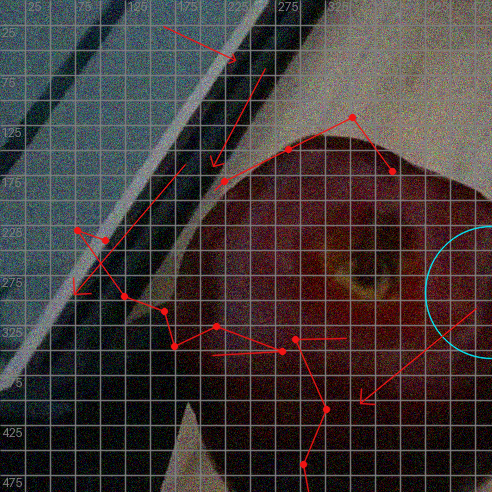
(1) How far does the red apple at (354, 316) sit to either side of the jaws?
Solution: 0.4cm left
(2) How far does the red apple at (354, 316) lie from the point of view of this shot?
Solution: 6.8cm
